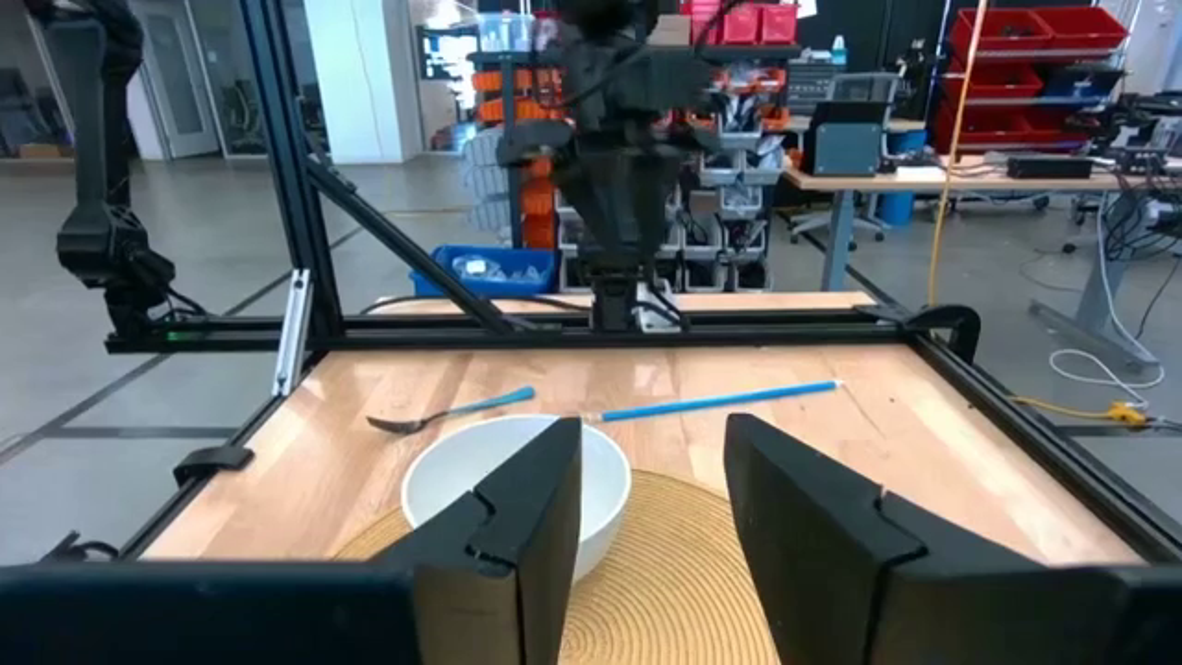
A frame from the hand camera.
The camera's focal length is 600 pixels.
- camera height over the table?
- The camera is 33.2 cm above the table.
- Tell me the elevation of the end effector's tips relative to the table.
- To bring its tips level with the table, the hand must descend 26.7 cm.
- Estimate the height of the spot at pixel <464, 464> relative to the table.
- Relative to the table, the height of the spot at pixel <464, 464> is 5.1 cm.
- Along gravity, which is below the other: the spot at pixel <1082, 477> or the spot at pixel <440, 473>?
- Of the spot at pixel <1082, 477> and the spot at pixel <440, 473>, the spot at pixel <1082, 477> is lower.
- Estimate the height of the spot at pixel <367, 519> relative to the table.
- The spot at pixel <367, 519> is 0.0 cm above the table.
